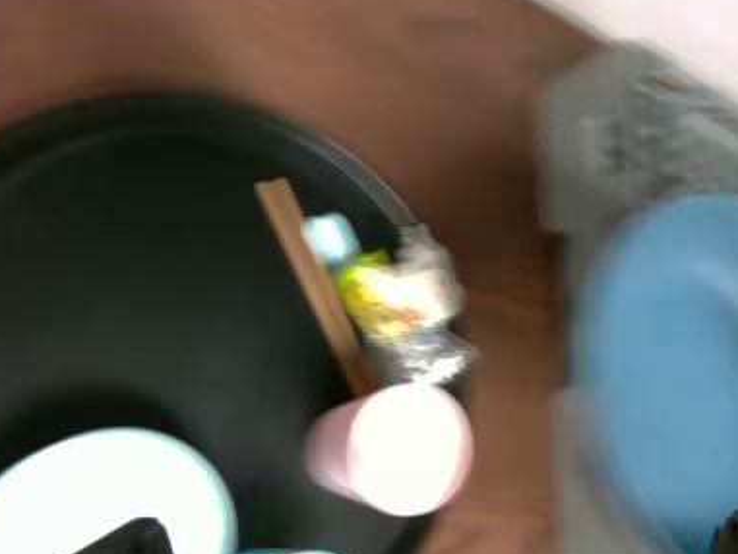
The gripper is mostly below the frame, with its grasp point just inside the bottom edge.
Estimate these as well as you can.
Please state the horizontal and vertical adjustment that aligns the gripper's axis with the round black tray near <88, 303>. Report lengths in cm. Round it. 20 to the left; 7 down
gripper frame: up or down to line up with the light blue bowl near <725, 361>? down
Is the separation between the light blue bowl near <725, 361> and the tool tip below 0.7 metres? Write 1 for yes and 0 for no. 1
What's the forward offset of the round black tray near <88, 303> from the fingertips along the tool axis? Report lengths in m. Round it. 0.25
